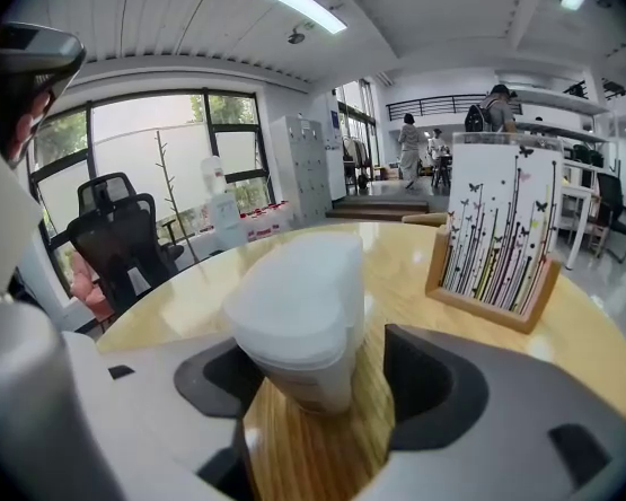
Work out how far pixel [372, 91] is from the camera's viewpoint.
a. 2.8 m
b. 1.1 m
c. 1.8 m
d. 4.4 m
=> d.
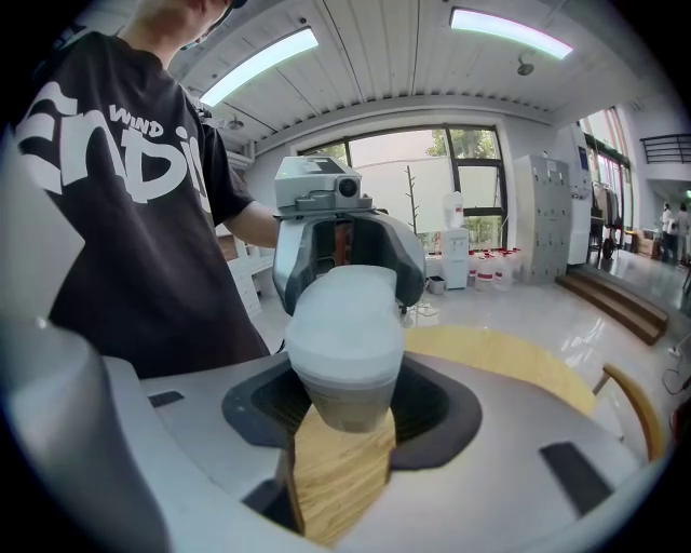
Work out how far pixel [489, 248] is from the camera's viewpoint.
a. 5.1 m
b. 2.4 m
c. 7.5 m
d. 3.5 m
=> b.
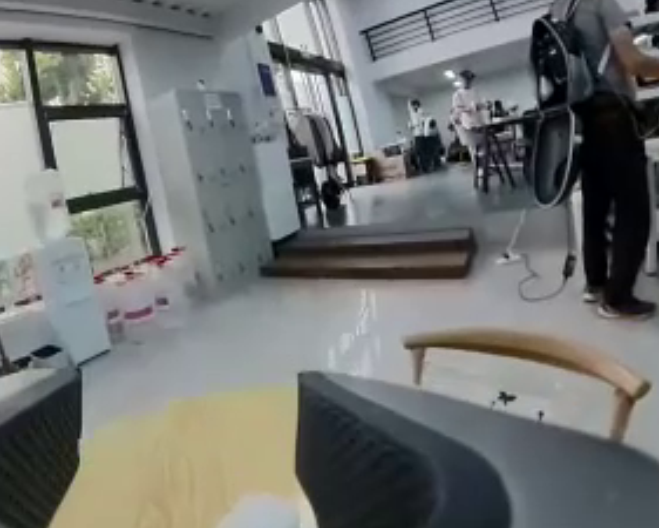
Work out how far pixel [465, 376] is from the camera's viewpoint.
a. 3.6 m
b. 1.7 m
=> b.
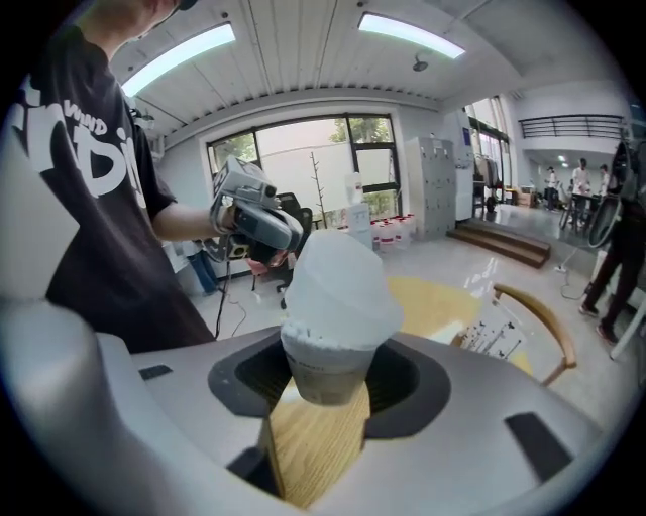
Work out how far pixel [447, 145] is from the camera's viewpoint.
a. 3.0 m
b. 4.4 m
c. 6.4 m
d. 2.0 m
=> d.
